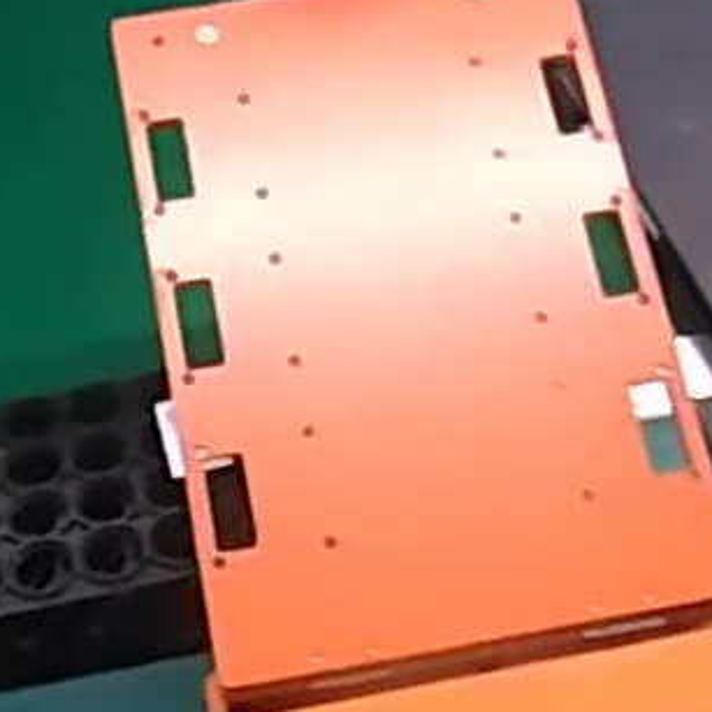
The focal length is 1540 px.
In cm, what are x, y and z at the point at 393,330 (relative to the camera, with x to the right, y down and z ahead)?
(1.2, -0.8, 49.3)

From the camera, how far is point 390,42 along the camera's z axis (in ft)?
1.745

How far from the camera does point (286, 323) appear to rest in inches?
19.34

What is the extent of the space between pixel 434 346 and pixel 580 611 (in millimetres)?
95

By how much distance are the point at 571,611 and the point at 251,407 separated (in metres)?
0.116

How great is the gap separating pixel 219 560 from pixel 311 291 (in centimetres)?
9.2

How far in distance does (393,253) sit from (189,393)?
0.265 ft

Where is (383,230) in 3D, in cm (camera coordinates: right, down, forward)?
(0.9, -4.1, 50.5)

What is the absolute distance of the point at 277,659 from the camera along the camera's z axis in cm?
45.4

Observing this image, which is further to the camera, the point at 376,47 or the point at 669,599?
the point at 376,47

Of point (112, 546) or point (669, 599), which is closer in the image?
point (669, 599)

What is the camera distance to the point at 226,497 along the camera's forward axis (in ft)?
1.556

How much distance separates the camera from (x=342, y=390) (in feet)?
1.592

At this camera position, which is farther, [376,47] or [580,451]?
[376,47]

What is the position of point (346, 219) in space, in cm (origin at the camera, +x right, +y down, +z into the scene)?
(-0.3, -4.5, 50.5)

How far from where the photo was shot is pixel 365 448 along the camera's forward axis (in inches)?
18.85

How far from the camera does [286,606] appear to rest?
459mm

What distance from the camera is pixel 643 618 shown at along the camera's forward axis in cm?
46.4

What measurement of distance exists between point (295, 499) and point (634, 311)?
4.90 inches

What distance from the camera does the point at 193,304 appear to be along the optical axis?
0.493m

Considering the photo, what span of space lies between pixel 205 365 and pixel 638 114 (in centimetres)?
29.3
